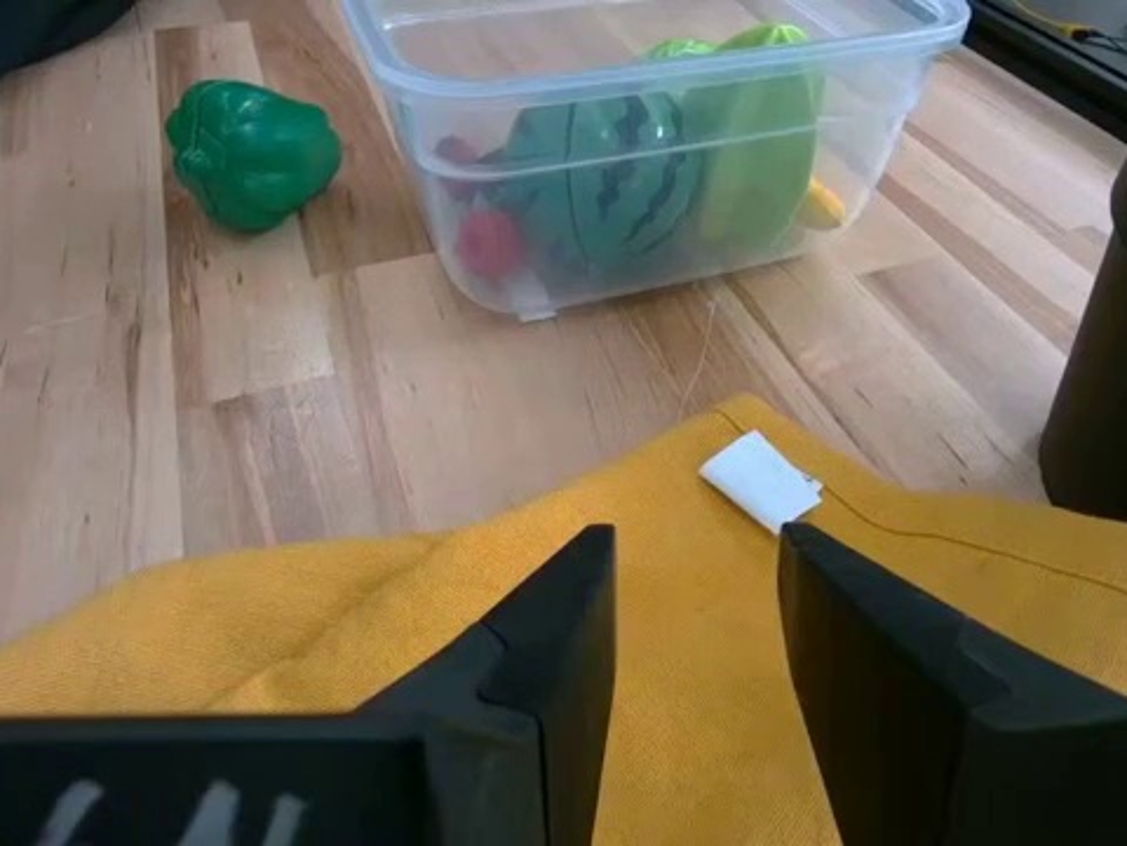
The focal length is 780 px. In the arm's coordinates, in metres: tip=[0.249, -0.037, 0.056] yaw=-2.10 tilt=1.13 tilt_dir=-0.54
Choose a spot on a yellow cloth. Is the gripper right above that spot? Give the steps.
Yellow cloth: pixel (644, 635)
Where the gripper would land: (669, 742)
Error right in the picture ≈ -0.005 m
Error up in the picture ≈ 0.023 m
Picture right, in the arm's axes = (cos(yaw), sin(yaw)) = (cos(-2.10), sin(-2.10)) = (-0.505, -0.863)
Picture up, in the arm's axes = (-sin(yaw), cos(yaw)) = (0.863, -0.505)
Move = error right × picture right + error up × picture up = -0.005 × (-0.505, -0.863) + 0.023 × (0.863, -0.505) = (0.022, -0.007) m
Goal = tip + move = (0.249, -0.037) + (0.022, -0.007) = (0.271, -0.044) m
Length of the move = √(0.022² + (-0.007)²) = 0.023 m
Lined up (within 0.02 m)? 0.023 ≥ 0.02, so no
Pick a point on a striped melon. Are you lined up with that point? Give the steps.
Striped melon: pixel (609, 210)
Where the gripper would land: (669, 742)
Error right in the picture ≈ -0.016 m
Error up in the picture ≈ 0.139 m
Picture right, in the arm's axes = (cos(yaw), sin(yaw)) = (cos(-2.10), sin(-2.10)) = (-0.505, -0.863)
Picture up, in the arm's axes = (-sin(yaw), cos(yaw)) = (0.863, -0.505)
Move = error right × picture right + error up × picture up = -0.016 × (-0.505, -0.863) + 0.139 × (0.863, -0.505) = (0.128, -0.056) m
Goal = tip + move = (0.249, -0.037) + (0.128, -0.056) = (0.377, -0.093) m
Length of the move = √(0.128² + (-0.056)²) = 0.140 m
Lined up (within 0.02 m)? 0.140 ≥ 0.02, so no
